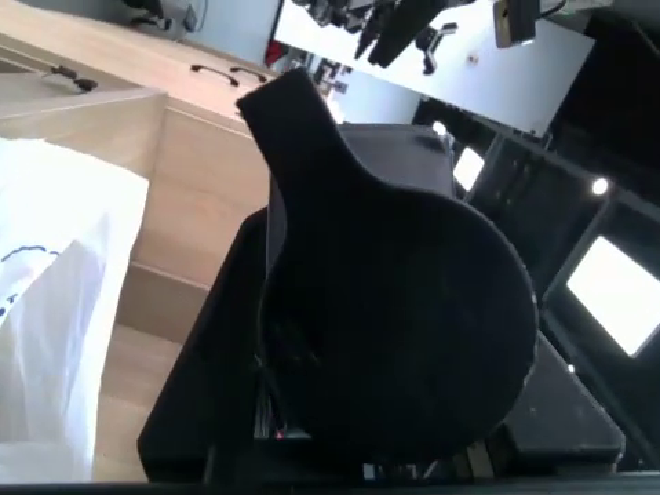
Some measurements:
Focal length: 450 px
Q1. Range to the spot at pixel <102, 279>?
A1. approx. 394 millimeters

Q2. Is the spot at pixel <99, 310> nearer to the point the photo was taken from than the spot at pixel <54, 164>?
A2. no

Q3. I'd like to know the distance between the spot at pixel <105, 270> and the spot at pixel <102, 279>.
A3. approx. 8 millimeters

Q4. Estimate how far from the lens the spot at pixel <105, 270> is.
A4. approx. 393 millimeters

